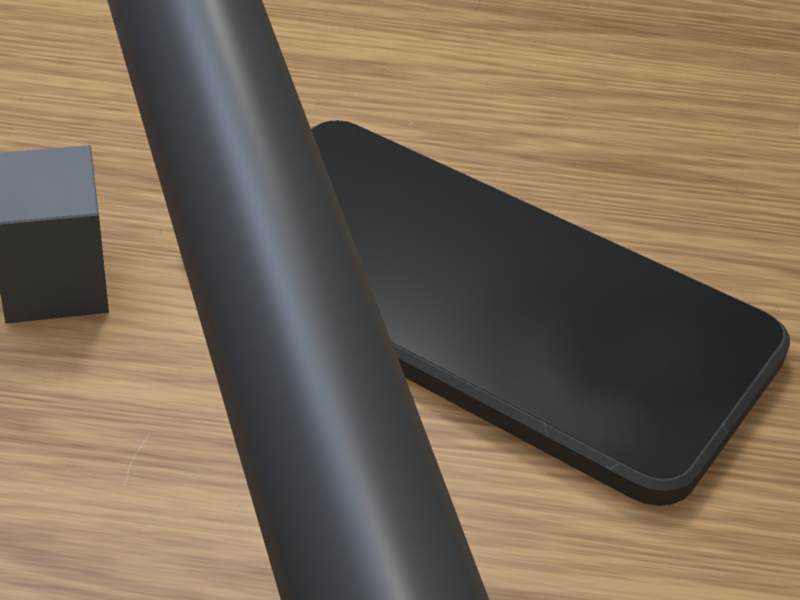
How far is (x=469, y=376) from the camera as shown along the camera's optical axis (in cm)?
32.5

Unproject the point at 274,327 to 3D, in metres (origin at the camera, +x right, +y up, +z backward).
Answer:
(-0.015, -0.003, -0.168)

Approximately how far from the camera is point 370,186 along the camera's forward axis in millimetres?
374

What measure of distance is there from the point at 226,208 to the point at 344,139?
8.36 inches

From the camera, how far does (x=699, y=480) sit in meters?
0.314

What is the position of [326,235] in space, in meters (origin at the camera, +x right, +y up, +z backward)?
(-0.009, 0.008, -0.178)

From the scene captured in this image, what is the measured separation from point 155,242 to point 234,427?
202 millimetres

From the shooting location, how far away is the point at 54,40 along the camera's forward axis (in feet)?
1.414

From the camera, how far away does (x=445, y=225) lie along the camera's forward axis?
364 mm

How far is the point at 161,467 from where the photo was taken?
0.310 meters

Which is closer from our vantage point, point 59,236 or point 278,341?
point 278,341

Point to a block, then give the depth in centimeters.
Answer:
(50, 235), 32.5 centimeters

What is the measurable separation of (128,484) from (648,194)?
166 mm

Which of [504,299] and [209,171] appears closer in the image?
[209,171]

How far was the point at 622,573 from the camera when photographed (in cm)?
29.7

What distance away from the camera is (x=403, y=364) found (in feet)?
1.084

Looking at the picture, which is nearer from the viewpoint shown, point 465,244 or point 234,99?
point 234,99

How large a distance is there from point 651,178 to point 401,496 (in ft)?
0.846
